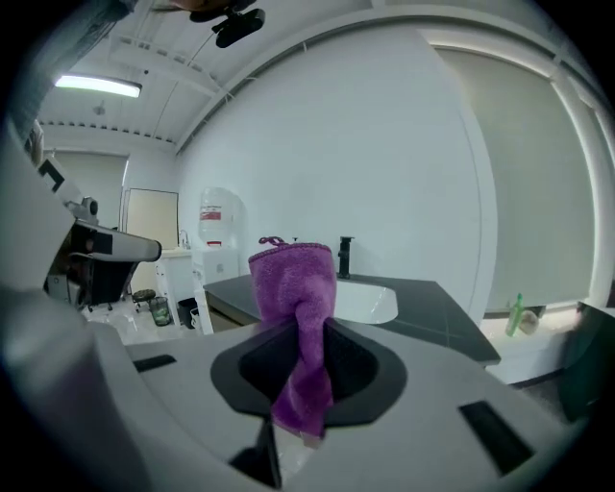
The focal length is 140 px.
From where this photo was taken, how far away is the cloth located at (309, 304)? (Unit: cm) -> 9.7 centimetres.
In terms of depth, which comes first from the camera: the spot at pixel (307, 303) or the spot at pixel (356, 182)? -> The spot at pixel (307, 303).
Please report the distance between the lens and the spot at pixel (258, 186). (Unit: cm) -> 98.5 centimetres.
